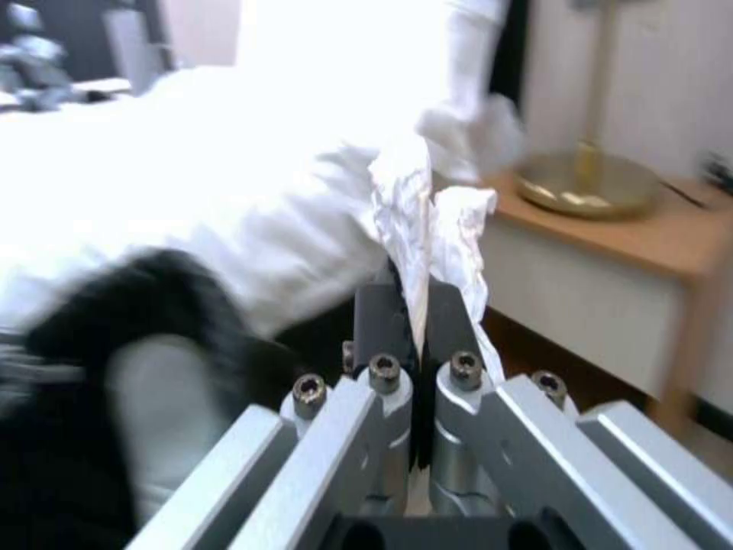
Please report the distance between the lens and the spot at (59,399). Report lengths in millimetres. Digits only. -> 317
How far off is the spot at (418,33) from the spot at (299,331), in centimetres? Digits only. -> 60
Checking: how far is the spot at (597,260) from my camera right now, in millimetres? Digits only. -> 539
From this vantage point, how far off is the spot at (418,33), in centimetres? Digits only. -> 87
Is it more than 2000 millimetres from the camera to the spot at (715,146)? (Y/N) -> N
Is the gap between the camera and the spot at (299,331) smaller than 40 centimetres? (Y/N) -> N
